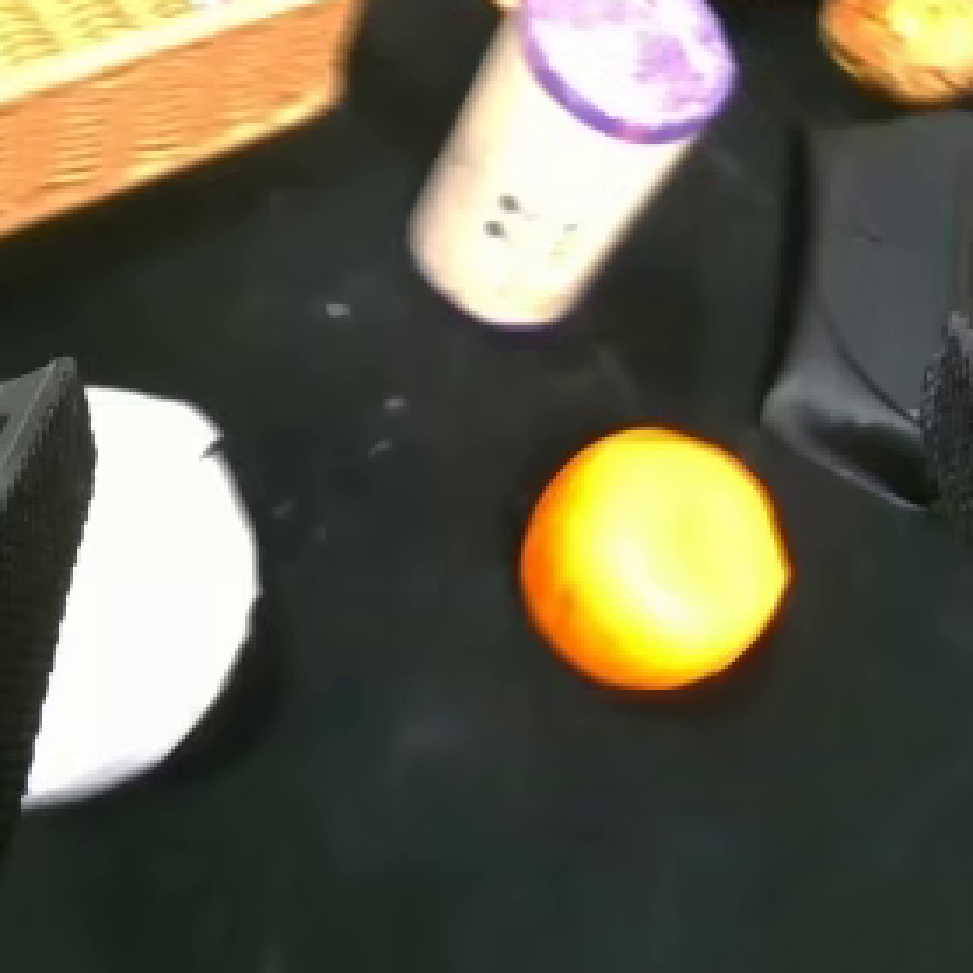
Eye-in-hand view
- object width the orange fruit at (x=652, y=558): 7.6 centimeters
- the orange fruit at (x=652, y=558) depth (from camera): 31.1 centimeters
